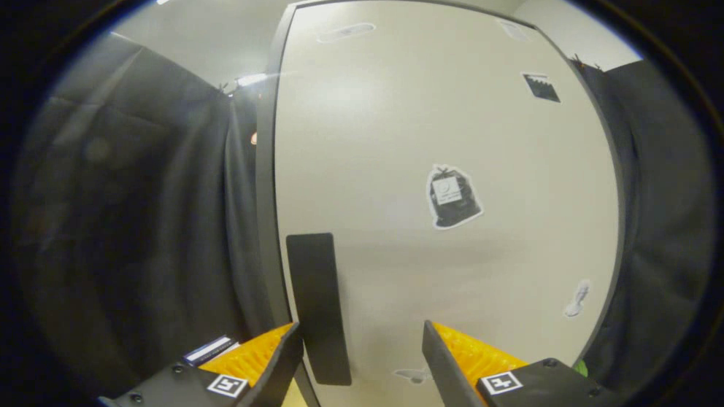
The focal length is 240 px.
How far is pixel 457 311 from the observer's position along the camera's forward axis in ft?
0.573

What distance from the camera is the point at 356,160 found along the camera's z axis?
0.197m

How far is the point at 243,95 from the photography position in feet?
2.680

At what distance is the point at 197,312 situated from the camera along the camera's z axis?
0.589m

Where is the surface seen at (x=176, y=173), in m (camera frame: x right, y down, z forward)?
(-0.624, -0.143, 0.630)

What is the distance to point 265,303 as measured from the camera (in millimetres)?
687

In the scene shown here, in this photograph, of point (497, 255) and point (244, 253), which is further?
point (244, 253)

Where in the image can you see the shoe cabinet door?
(434, 143)

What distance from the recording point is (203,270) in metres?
0.654

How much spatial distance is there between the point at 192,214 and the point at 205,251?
15.3 centimetres

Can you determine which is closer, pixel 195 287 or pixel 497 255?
pixel 497 255

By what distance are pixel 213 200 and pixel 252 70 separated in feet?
2.307

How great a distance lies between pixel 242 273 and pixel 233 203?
279 millimetres

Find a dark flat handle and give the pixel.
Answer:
(318, 308)

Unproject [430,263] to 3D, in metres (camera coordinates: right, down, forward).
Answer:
(0.055, 0.055, 0.182)

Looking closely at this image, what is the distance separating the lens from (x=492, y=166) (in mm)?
194

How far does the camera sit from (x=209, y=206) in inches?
28.06

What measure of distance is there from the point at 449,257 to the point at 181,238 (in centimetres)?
80.2
